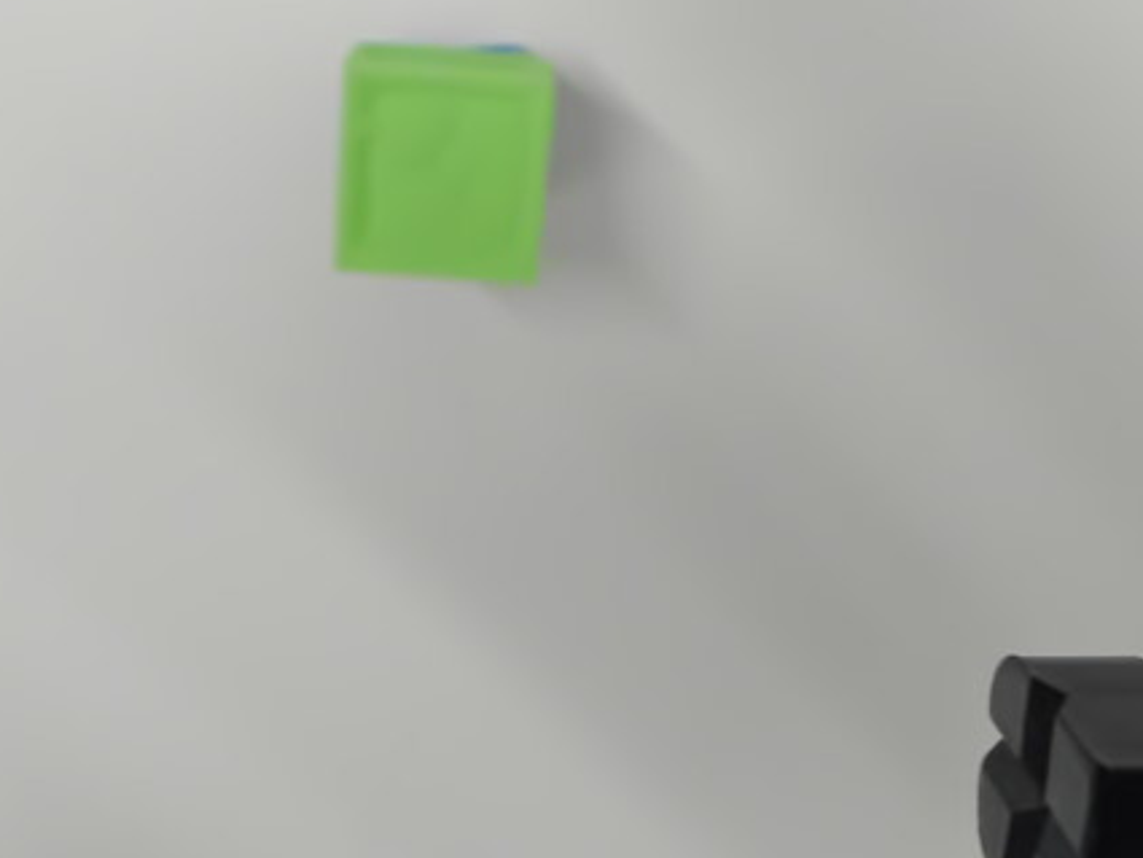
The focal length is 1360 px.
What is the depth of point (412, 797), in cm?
52.4
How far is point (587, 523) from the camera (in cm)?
49.1
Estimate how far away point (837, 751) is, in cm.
51.8
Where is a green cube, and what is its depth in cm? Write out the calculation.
Location: (445, 149)
Edges: (342, 156), (546, 169)
Size in the image = sqrt((546 - 342)**2 + (169 - 156)**2) = 204 px
Real size ~ 5.3 cm
Depth = focal length * real size / size in the image = 1360 * 5.3 / 204 = 35.3 cm
